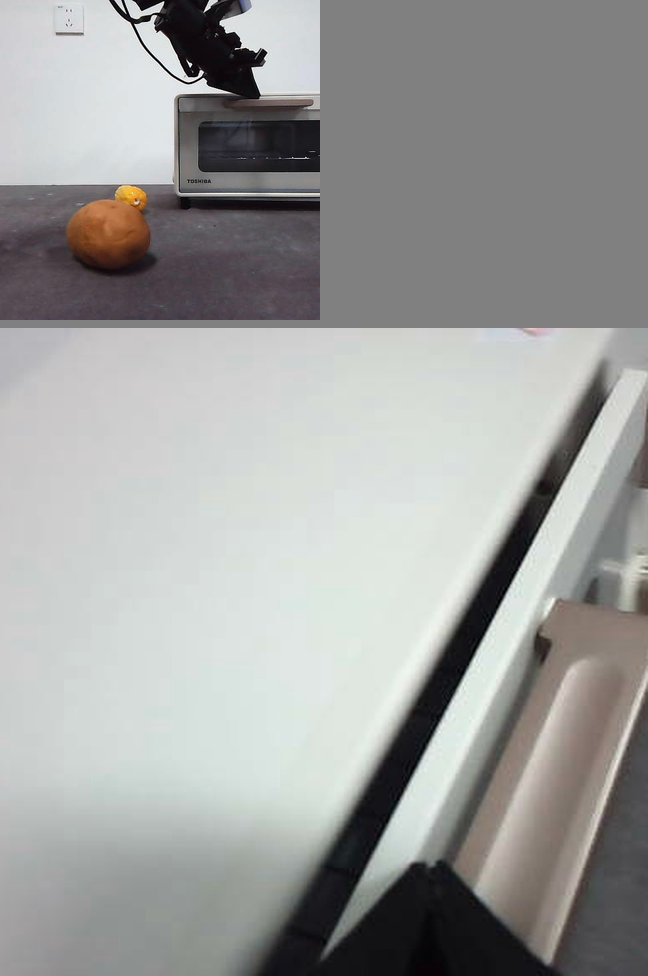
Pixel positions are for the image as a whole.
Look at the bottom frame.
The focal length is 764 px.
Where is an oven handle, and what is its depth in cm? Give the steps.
Location: (567, 786)
Opposite edges: (502, 755), (610, 792)
Span in the image = sqrt((610 - 502)**2 + (792 - 755)**2) = 114 px
Physical span ~ 2.2 cm
Depth = focal length * physical span / span in the image = 764 * 2.2 / 114 = 14.7 cm
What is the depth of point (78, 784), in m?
0.16
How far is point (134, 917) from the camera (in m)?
0.14
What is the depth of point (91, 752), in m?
0.16
